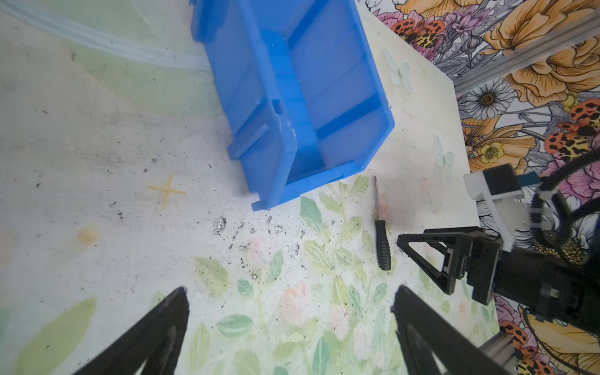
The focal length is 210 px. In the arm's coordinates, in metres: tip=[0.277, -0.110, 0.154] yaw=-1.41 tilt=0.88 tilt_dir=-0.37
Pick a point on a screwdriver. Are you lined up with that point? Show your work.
Screwdriver: at (382, 245)
Spot straight below the gripper: (215, 269)
Offset right in the picture: about 0.256 m
Offset up in the picture: about 0.018 m
Picture right, in the arm's axes = (cos(yaw), sin(yaw)) = (cos(-1.41), sin(-1.41)) = (0.160, -0.987)
Picture up, in the arm's axes = (-sin(yaw), cos(yaw)) = (0.987, 0.160)
Move = offset right * picture right + offset up * picture up = 0.256 * (0.160, -0.987) + 0.018 * (0.987, 0.160) = (0.059, -0.250) m
Target = tip + move = (0.277, -0.110) + (0.059, -0.250) = (0.336, -0.360) m
Distance to move = sqrt(0.059^2 + (-0.250)^2) = 0.257 m
Lined up (within 0.02 m)? 0.257 >= 0.02, so no
